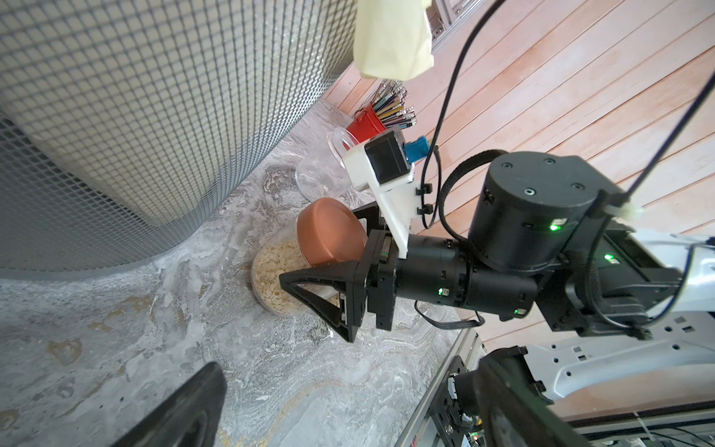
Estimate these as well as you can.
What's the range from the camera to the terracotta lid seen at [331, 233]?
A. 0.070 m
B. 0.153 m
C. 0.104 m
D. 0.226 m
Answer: D
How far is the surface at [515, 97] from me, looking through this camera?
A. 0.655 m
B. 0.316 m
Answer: A
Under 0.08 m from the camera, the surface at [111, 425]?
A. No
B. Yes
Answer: A
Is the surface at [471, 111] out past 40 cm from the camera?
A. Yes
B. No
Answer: A
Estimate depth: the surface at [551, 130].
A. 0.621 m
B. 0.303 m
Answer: A
